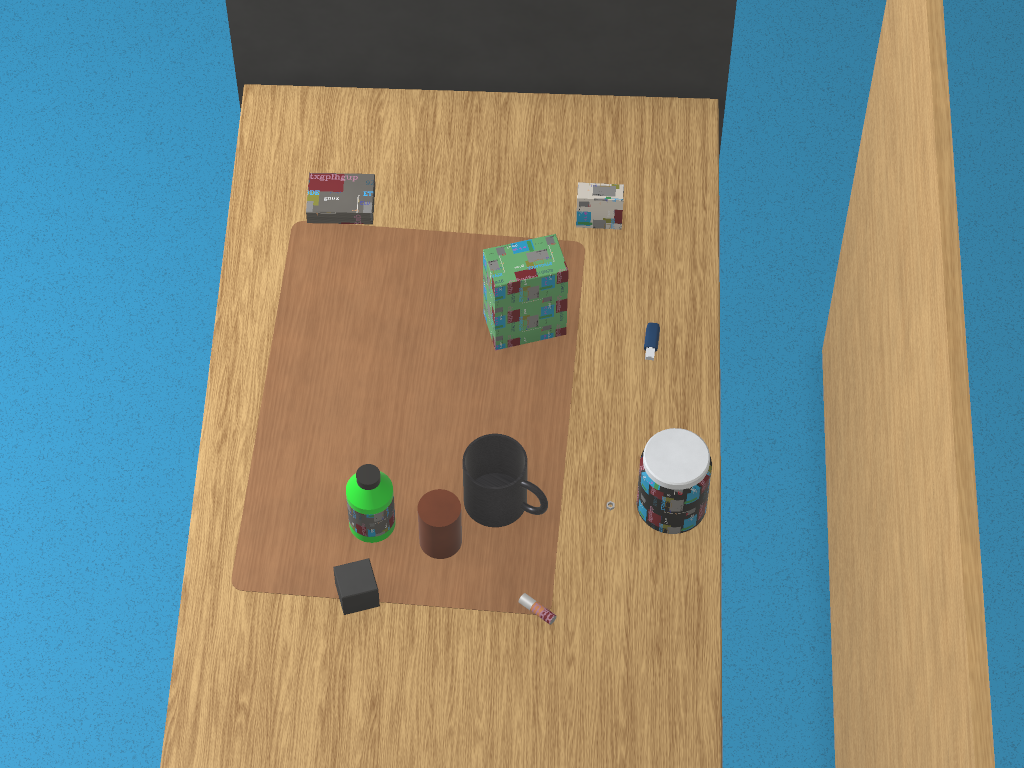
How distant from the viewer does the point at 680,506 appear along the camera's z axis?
3.210 meters

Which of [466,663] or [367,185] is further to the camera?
[367,185]

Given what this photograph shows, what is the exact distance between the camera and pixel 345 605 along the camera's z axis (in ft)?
10.461

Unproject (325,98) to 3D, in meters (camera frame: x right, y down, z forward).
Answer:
(-0.264, -0.405, 3.659)

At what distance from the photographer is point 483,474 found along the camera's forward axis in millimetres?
3314

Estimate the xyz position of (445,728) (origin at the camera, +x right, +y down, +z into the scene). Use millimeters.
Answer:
(-81, 417, 3127)

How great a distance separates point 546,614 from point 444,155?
0.742 m

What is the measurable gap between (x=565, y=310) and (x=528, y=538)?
320 mm

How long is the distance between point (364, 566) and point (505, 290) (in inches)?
15.96

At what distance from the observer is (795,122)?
4478mm

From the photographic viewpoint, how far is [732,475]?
409.0cm

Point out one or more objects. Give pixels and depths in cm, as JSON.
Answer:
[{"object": "box", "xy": [599, 205], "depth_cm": 349.0}]

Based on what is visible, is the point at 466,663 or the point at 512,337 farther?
the point at 512,337

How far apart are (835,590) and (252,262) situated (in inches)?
41.04

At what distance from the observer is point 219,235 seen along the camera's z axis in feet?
14.254

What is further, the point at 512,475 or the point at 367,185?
the point at 367,185

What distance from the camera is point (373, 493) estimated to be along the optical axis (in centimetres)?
318.9

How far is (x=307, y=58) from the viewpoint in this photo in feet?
11.877
